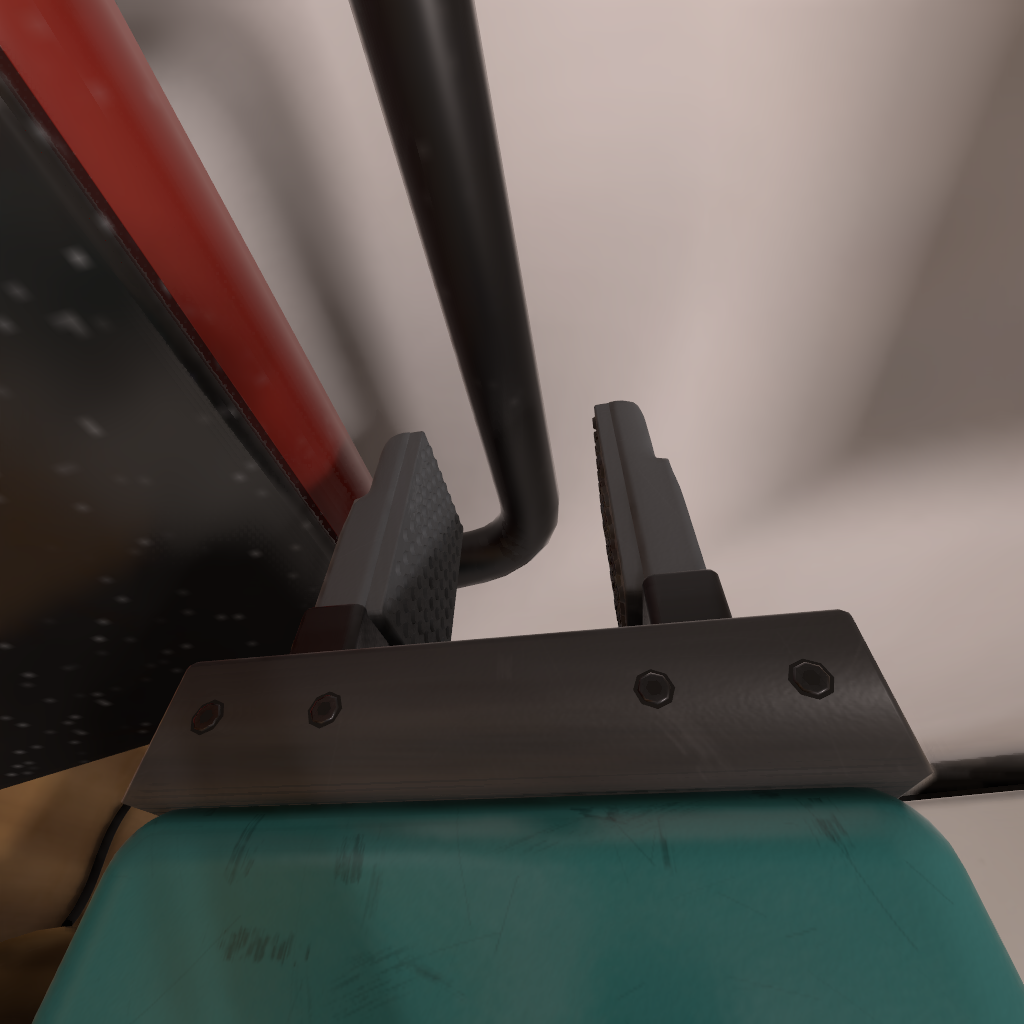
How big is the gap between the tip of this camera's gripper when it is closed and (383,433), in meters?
0.181

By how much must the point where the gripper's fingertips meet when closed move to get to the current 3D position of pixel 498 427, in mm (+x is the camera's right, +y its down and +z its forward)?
(-6, -15, 13)

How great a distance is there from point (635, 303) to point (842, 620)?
21.5cm

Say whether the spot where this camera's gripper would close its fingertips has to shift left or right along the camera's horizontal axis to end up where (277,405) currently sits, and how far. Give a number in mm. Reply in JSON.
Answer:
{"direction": "left", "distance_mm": 64}

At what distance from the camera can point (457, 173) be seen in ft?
0.323

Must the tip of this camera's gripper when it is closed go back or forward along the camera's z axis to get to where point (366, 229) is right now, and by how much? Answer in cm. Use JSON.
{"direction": "forward", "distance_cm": 8.2}

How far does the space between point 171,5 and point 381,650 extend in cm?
22.8

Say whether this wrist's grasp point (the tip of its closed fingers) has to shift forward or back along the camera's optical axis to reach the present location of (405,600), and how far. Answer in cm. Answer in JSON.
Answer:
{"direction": "back", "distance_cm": 3.6}

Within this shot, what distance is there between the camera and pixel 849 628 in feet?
0.198

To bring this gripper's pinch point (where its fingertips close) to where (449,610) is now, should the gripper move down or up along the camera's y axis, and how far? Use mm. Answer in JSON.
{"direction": "down", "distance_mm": 34}

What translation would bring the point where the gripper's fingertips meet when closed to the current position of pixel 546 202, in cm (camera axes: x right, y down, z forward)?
(1.2, -12.1, 7.8)

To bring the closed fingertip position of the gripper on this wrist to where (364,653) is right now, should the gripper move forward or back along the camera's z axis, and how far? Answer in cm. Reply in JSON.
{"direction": "back", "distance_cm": 6.0}

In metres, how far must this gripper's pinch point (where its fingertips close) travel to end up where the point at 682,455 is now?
0.213

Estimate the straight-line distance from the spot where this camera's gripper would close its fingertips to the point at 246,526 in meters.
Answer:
0.078

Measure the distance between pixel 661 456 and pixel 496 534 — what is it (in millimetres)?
168

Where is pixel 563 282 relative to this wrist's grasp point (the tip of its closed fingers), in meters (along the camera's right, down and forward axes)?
(0.022, -0.098, 0.102)

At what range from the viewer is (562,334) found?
25.1cm

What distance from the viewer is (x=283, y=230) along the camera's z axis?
212 mm

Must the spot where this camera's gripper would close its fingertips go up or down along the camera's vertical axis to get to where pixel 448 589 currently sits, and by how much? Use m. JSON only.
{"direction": "down", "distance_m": 0.029}

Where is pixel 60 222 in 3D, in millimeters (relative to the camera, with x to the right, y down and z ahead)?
(-78, -50, 85)
